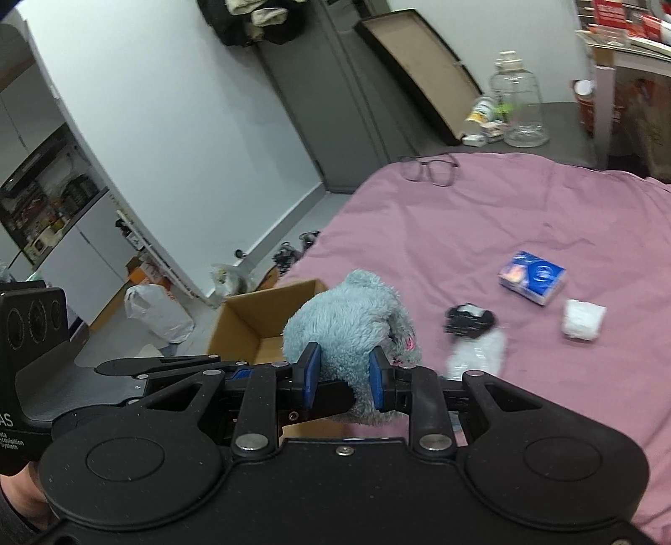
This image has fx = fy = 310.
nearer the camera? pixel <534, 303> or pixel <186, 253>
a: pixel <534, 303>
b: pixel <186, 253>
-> a
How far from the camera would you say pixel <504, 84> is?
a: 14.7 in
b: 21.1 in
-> b
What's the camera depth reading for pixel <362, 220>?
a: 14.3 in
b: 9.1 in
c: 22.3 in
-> c
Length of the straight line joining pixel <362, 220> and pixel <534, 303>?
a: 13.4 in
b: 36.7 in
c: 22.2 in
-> a
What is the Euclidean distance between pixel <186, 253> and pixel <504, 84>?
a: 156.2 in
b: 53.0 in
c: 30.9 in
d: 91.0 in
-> b
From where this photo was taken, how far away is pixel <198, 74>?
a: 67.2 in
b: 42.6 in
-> b
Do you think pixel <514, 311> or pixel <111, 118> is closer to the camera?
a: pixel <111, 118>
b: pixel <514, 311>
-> b
